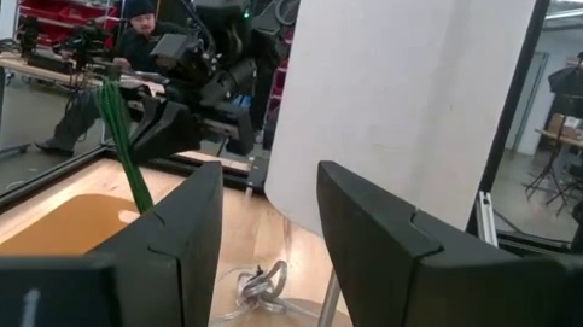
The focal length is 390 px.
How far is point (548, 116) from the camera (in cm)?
409.1
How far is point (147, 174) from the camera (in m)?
0.78
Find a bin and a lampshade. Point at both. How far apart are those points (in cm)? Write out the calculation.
Bin: pixel (77, 225), depth ≈ 43.9 cm
Lampshade: pixel (415, 62), depth ≈ 23.8 cm
Gap across the image ≈ 32.9 cm
Depth gap = 43.9 - 23.8 = 20.1 cm
Total distance = √(gap across the image² + depth gap²) = √(32.9² + 20.1²) = 38.6 cm
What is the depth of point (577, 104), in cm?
383.4
